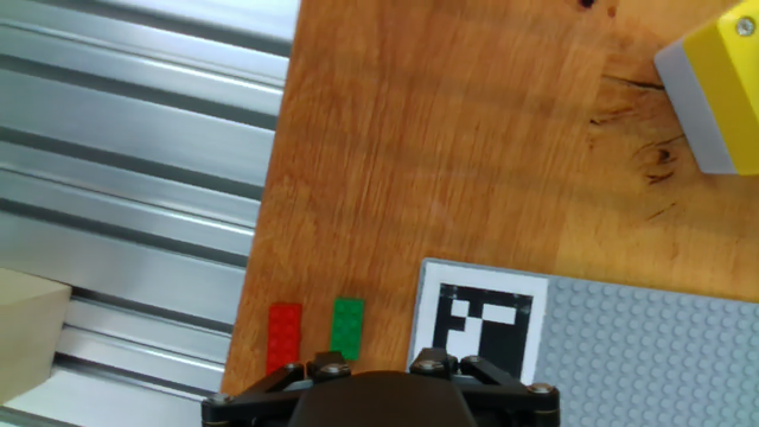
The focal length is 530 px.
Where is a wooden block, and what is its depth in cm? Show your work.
Location: (36, 297)
Edge pixels: (35, 276), (35, 386)
Apparent span = 386 - 276 = 110 px
Real span ≈ 6.1 cm
Depth = focal length · real span / apparent span = 530 · 6.1 / 110 = 29.4 cm
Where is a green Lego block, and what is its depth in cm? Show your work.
Location: (349, 307)
Edge pixels: (332, 327), (361, 330)
Apparent span = √((361 - 332)² + (330 - 327)²) = 29 px
Real span ≈ 1.6 cm
Depth = focal length · real span / apparent span = 530 · 1.6 / 29 = 29.2 cm
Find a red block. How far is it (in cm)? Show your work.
Location: (282, 349)
Edge pixels: (269, 338), (301, 340)
Apparent span = √((301 - 269)² + (340 - 338)²) = 32 px
Real span ≈ 1.7 cm
Depth = focal length · real span / apparent span = 530 · 1.7 / 32 = 28.2 cm
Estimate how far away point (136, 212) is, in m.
0.30
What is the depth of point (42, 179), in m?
0.30
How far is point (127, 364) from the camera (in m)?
0.31
